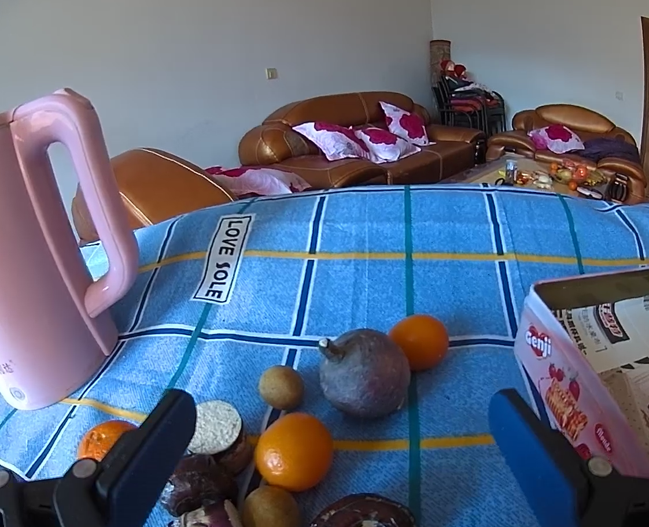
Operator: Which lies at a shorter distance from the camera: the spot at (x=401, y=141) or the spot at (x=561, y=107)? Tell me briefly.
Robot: It looks like the spot at (x=401, y=141) is nearer.
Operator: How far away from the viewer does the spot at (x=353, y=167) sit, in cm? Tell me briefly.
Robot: Looks like 193cm.
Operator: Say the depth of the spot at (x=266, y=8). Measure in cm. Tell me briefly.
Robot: It's 213cm away.
